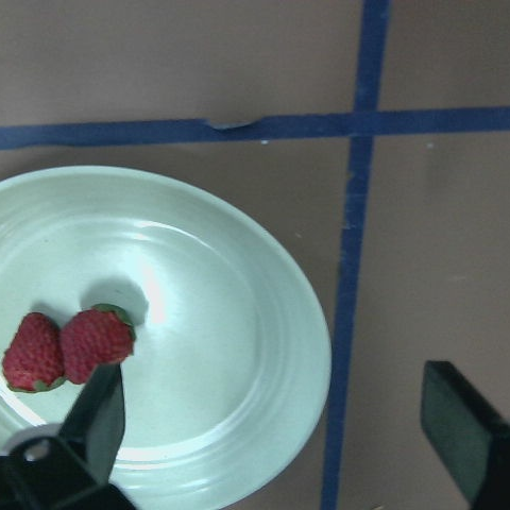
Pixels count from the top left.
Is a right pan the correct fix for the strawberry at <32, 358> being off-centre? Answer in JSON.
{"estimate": "no"}
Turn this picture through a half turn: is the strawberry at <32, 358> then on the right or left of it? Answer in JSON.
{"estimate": "right"}
